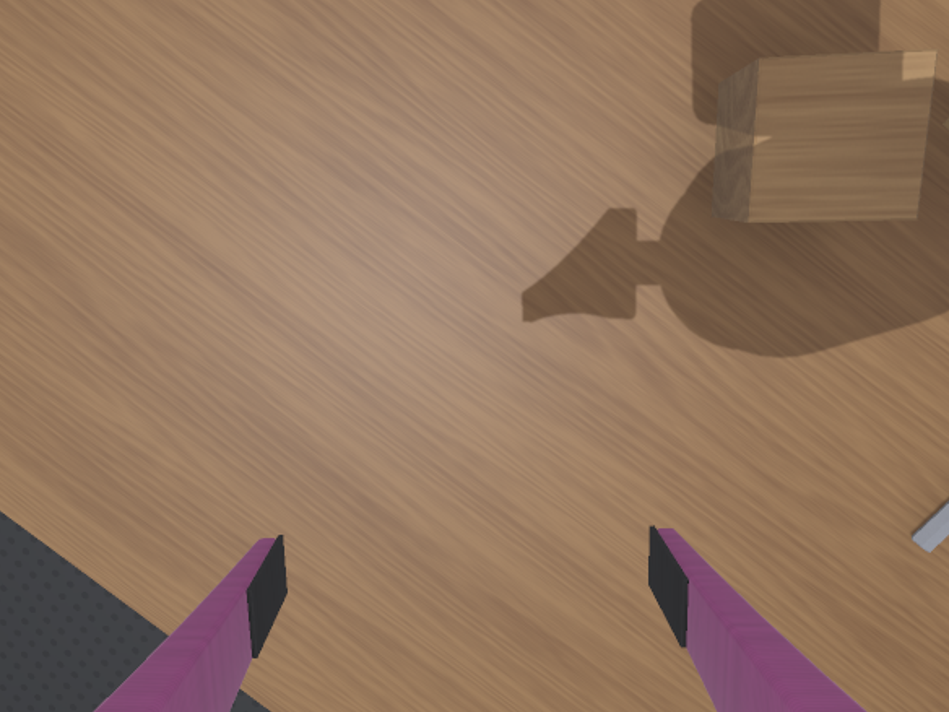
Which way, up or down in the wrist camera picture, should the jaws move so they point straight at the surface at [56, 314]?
In the wrist camera image, pointing straight at the surface at [56, 314] requires the gripper to move up.

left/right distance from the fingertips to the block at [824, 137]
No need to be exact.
The lateral shift required before the jaws line up with the block at [824, 137] is 106 millimeters right.

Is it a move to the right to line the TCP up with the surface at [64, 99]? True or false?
false

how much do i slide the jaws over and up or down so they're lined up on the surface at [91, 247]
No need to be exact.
Along its own axes, the gripper should go toward the surface at [91, 247] by 162 millimeters left and 48 millimeters up.

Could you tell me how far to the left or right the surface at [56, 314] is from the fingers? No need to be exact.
For the fingers to line up with the surface at [56, 314], the hand should shift 184 millimeters left.

